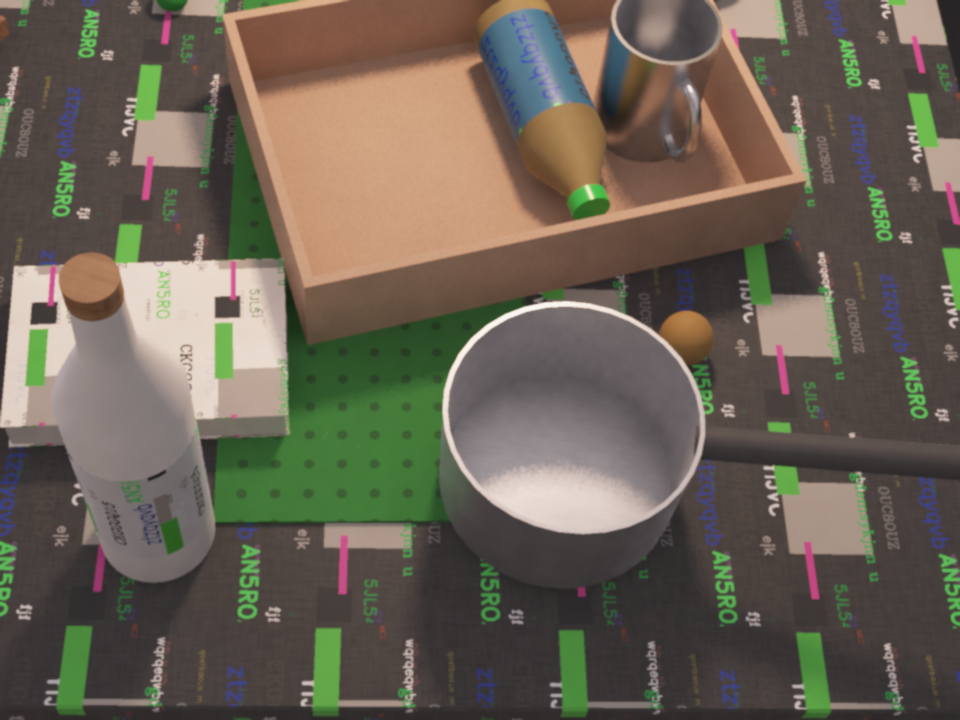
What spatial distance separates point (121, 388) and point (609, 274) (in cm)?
44.7

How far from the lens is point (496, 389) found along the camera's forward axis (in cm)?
105.2

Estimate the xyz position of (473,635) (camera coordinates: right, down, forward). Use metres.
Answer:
(-0.004, 0.181, 0.963)

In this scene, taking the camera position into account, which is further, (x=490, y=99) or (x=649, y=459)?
(x=490, y=99)

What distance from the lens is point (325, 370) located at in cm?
105.5

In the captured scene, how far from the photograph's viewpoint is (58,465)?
100.3 centimetres

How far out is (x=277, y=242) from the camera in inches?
43.54

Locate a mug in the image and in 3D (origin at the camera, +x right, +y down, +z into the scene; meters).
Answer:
[654,89], at (0.131, -0.203, 1.098)

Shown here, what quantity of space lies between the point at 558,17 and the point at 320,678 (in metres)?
0.597

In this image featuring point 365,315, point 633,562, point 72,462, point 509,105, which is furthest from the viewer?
point 509,105

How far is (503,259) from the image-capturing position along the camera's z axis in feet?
3.435

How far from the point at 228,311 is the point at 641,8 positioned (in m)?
0.397

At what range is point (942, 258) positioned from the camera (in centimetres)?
115.2

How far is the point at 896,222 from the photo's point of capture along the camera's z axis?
3.830 feet

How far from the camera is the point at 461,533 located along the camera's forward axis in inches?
38.92

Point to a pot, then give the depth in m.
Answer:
[601,444], 1.036 m

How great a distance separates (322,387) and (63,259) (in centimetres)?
22.3

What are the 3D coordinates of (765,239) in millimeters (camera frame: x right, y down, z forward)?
(222, -94, 1139)

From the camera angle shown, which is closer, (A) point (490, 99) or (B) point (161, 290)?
(B) point (161, 290)
